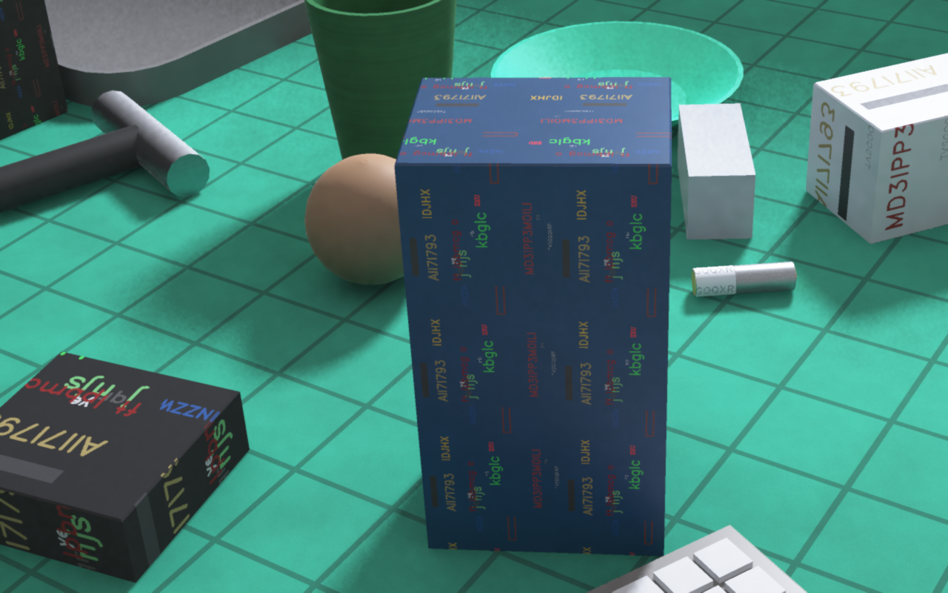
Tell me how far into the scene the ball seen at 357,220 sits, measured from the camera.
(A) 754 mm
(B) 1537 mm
A
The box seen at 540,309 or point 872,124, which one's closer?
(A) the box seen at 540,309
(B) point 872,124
A
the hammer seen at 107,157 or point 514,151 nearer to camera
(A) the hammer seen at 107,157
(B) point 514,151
B
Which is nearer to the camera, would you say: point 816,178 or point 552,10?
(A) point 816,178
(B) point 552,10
A
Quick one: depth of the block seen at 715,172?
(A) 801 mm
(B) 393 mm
A
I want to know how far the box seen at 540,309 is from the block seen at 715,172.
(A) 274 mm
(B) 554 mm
A
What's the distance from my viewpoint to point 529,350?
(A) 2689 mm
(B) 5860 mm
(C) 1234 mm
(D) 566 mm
D
